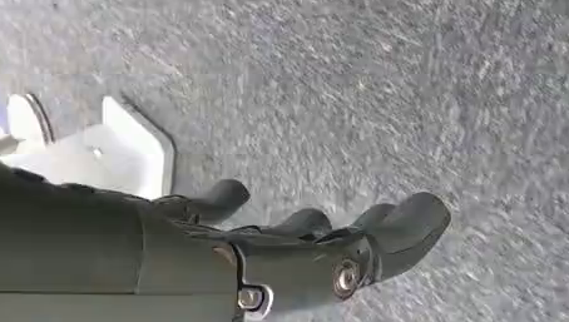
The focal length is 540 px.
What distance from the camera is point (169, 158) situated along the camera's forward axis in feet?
3.709

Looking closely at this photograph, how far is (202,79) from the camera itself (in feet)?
3.263

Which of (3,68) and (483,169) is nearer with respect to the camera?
(483,169)

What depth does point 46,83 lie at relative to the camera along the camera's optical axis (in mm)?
1514

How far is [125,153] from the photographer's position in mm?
1207

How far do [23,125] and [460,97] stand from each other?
148.8 centimetres

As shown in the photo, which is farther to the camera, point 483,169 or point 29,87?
point 29,87

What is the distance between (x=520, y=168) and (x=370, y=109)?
215 millimetres

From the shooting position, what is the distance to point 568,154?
1.863ft

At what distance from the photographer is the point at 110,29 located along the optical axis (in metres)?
1.190

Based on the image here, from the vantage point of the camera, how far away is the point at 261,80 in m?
0.884

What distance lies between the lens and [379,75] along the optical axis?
0.718 m

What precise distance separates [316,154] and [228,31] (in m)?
0.265

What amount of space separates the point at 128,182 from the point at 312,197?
18.50 inches

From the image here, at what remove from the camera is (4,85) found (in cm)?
176.2

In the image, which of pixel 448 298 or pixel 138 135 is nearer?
pixel 448 298

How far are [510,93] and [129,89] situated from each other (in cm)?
84.5

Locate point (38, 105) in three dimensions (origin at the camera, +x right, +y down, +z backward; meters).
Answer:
(-0.717, -0.162, -1.590)

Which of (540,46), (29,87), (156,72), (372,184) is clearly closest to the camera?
(540,46)

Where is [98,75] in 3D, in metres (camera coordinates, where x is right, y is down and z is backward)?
(-0.438, -0.202, -1.278)

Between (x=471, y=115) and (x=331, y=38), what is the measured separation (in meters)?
0.233

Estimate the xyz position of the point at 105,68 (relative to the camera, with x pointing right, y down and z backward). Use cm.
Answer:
(-41.0, -21.4, -124.5)

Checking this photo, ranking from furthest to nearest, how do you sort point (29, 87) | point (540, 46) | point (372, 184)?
point (29, 87) → point (372, 184) → point (540, 46)
